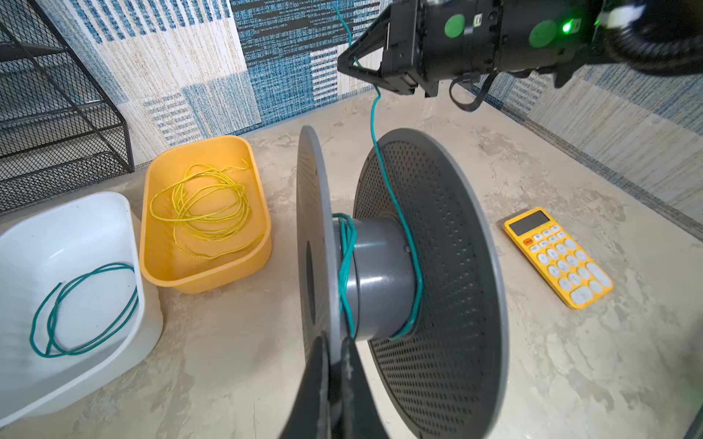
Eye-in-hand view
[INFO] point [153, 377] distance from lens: 293 mm.
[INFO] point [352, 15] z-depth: 536 mm.
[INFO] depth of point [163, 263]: 341 mm.
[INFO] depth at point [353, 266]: 127 mm.
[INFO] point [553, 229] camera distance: 394 mm.
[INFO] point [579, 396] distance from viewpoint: 288 mm.
